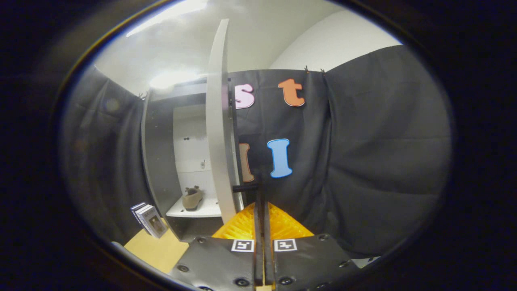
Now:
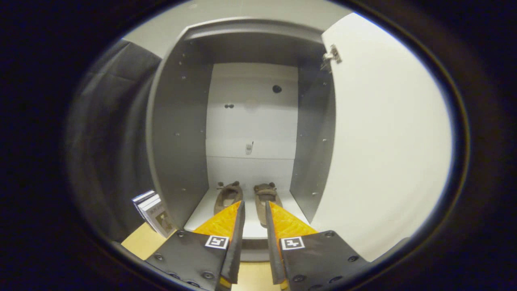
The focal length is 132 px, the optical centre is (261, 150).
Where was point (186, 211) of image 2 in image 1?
[168, 204]
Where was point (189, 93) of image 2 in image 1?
[161, 136]
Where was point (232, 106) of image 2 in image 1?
[188, 138]
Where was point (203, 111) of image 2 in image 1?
[171, 143]
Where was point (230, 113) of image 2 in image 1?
[188, 143]
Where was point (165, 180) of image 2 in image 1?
[155, 184]
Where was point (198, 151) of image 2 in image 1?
[171, 169]
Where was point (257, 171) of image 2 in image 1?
[210, 179]
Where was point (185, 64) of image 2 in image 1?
[155, 119]
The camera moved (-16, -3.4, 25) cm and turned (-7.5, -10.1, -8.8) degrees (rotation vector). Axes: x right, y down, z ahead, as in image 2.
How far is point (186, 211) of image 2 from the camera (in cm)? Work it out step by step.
In image 1: (168, 204)
Lens distortion: too large to triangulate
Depth ≈ 27.6 cm
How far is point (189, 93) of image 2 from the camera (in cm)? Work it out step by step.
In image 1: (161, 136)
Lens distortion: too large to triangulate
Depth ≈ 28.3 cm
